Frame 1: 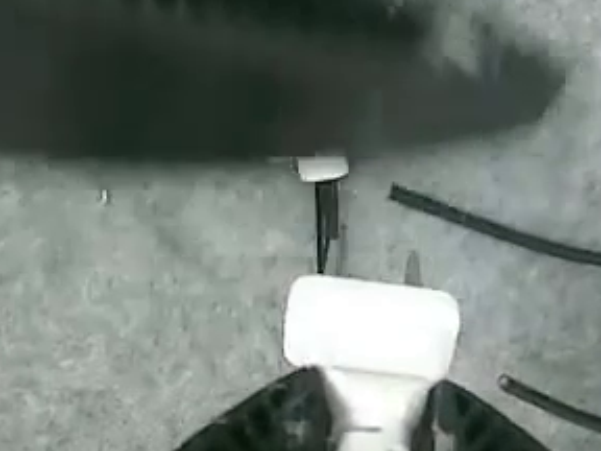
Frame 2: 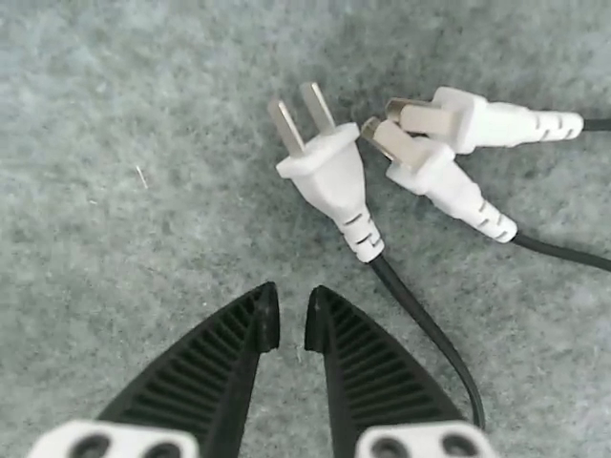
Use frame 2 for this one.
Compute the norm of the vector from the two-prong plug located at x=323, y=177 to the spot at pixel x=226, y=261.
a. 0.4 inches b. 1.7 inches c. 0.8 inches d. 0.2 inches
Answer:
b
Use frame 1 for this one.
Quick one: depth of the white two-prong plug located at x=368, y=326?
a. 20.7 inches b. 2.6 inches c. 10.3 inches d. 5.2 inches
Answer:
d
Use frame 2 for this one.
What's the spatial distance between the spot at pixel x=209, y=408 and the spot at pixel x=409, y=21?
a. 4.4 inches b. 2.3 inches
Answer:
a
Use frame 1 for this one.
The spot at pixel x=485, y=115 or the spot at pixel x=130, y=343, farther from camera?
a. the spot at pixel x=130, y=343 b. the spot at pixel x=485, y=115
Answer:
a
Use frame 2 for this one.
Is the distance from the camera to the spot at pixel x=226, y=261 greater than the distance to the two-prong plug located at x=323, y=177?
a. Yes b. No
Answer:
a
